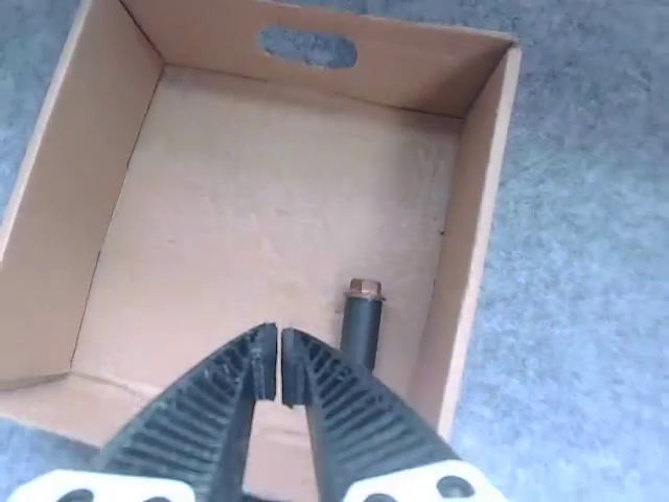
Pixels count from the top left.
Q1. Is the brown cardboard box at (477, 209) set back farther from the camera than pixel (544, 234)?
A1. no

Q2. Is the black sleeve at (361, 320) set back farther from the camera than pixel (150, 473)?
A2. yes

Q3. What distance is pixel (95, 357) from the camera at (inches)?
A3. Around 9.9 in.

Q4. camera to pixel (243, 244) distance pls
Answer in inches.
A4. That's 10.0 in.

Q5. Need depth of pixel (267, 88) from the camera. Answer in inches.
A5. Estimated at 10.5 in.

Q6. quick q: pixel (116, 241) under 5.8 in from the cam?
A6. no

